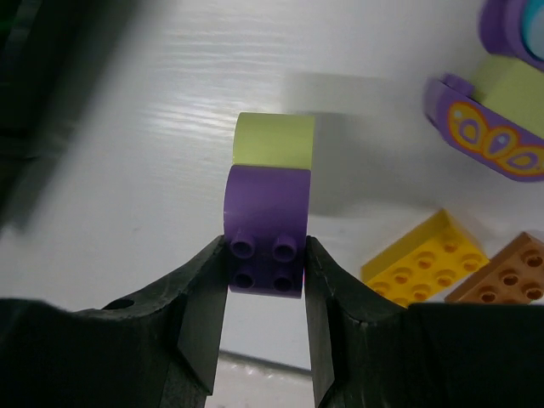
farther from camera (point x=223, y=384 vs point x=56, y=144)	point x=223, y=384
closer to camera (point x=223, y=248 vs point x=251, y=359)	point x=223, y=248
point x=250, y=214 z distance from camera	0.129 m
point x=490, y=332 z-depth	0.032 m
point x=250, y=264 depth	0.137 m
